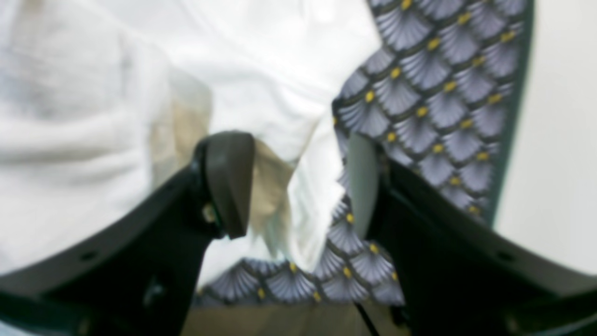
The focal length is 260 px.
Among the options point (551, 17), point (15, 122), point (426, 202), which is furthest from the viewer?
point (551, 17)

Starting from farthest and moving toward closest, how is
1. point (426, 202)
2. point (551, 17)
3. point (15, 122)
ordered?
1. point (551, 17)
2. point (15, 122)
3. point (426, 202)

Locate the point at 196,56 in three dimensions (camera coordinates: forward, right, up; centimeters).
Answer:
(13.2, -5.3, 5.8)

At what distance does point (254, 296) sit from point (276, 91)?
0.442 ft

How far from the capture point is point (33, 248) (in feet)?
0.455

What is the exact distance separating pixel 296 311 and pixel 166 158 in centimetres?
13.6

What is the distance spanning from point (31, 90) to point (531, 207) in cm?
33.5

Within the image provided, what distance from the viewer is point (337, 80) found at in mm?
147

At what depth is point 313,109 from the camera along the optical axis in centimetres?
14.6

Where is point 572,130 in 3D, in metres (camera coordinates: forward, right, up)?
(0.198, 0.215, 0.030)

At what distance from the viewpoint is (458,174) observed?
0.184 m

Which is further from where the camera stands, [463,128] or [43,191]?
[463,128]

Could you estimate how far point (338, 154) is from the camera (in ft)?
0.530

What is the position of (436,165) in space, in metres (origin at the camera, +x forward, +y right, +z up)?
(0.179, 0.096, 0.002)

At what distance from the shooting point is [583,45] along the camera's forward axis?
0.184m

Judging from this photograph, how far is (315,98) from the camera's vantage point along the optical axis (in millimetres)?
144

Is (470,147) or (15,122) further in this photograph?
(470,147)

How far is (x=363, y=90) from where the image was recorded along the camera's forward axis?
0.521 feet

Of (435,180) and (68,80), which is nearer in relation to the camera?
(68,80)

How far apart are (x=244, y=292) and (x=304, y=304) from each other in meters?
0.044

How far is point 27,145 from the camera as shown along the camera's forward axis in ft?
0.413

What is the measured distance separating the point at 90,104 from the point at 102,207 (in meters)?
0.056

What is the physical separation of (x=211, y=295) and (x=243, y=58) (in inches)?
5.84
